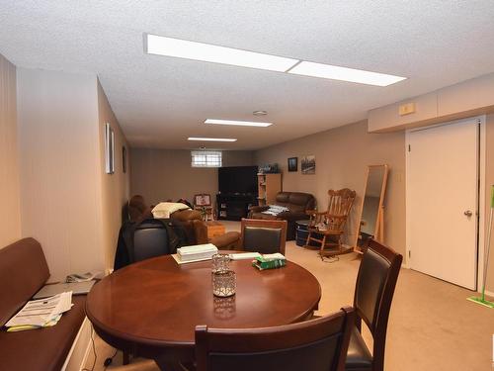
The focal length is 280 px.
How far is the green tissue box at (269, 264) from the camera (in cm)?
186.9
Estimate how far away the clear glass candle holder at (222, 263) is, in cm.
173.6
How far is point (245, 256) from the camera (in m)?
2.12
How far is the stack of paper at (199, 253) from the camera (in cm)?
204.7
